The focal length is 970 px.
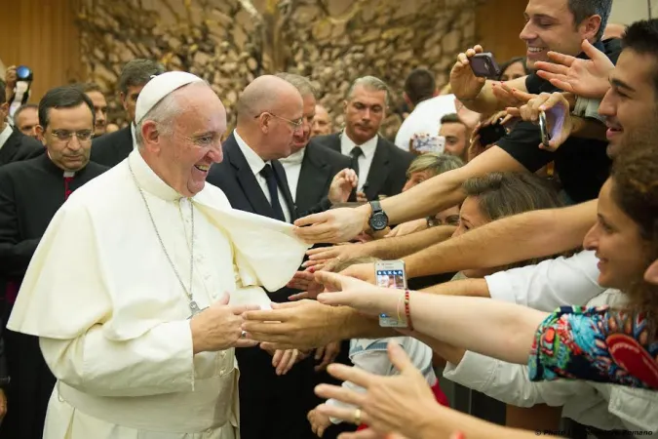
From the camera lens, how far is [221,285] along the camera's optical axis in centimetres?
344

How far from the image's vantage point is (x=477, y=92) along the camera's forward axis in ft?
13.9

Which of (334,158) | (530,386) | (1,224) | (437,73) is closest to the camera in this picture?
(530,386)

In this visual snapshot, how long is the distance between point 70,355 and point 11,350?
6.12 feet

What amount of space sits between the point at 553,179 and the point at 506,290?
3.71 feet

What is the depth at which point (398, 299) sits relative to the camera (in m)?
2.85

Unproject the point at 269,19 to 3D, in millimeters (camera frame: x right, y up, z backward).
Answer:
(-616, 2075, -10062)

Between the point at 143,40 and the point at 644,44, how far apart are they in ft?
26.1

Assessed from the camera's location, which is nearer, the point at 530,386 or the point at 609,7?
the point at 530,386

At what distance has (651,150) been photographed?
2340 mm

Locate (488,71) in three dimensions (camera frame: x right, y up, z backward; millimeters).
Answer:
(645, 596, -3920)

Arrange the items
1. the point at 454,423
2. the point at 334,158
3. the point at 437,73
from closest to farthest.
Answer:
the point at 454,423 < the point at 334,158 < the point at 437,73

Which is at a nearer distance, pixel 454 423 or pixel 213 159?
pixel 454 423

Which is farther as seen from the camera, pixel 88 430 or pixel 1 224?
pixel 1 224

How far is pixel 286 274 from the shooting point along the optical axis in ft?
11.9

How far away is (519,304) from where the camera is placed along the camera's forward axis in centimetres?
289

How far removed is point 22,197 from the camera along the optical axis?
474 centimetres

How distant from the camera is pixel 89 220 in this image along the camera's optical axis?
10.4ft

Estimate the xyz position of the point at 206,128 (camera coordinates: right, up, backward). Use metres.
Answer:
(-0.41, 0.31, -3.26)

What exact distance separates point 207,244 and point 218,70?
270 inches

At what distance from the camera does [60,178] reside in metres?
4.86

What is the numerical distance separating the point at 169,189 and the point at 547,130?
1.31 m

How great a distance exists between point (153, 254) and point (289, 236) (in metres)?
0.57
